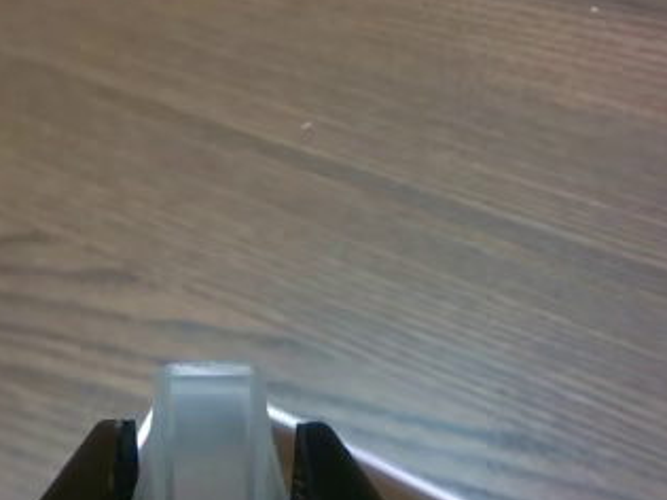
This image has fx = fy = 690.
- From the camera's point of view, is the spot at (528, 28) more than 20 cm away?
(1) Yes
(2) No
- (1)
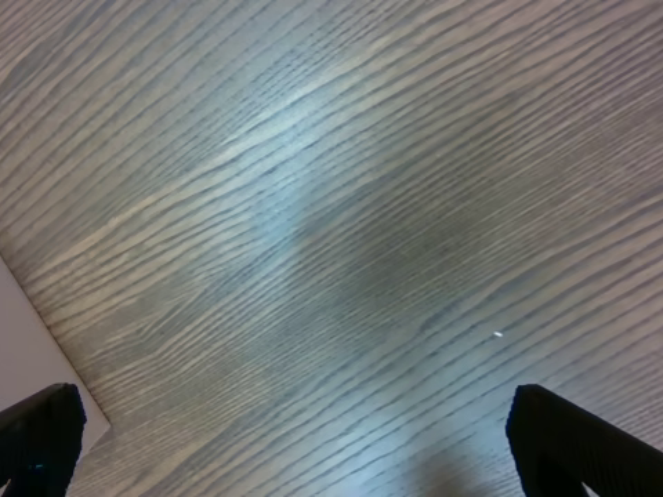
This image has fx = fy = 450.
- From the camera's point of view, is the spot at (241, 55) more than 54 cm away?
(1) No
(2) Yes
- (1)
